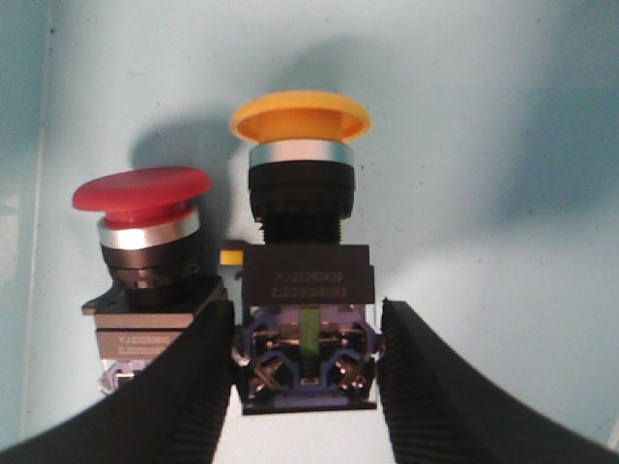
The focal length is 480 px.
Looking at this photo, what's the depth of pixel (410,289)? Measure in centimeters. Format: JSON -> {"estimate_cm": 17.7}
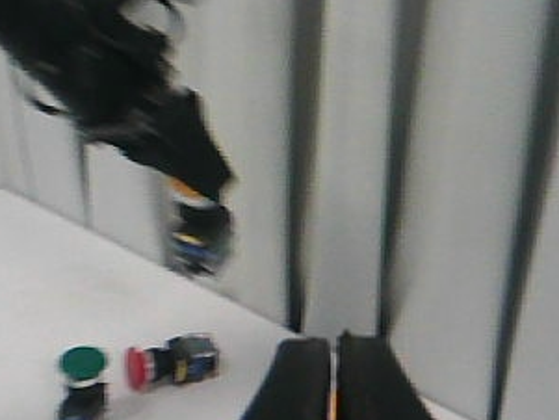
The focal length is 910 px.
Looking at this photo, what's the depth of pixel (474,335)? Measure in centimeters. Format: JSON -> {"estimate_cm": 78.1}
